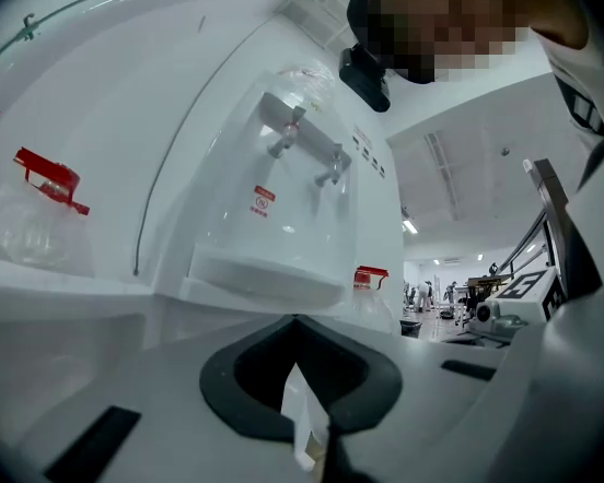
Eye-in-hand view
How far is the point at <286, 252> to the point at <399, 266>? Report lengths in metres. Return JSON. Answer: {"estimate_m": 1.247}
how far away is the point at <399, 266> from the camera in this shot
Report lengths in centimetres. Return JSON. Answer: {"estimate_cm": 119.7}
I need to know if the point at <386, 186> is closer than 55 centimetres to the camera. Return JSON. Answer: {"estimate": false}
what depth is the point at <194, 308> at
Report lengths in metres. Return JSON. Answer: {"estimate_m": 0.168}
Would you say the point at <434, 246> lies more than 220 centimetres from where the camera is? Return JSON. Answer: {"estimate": true}
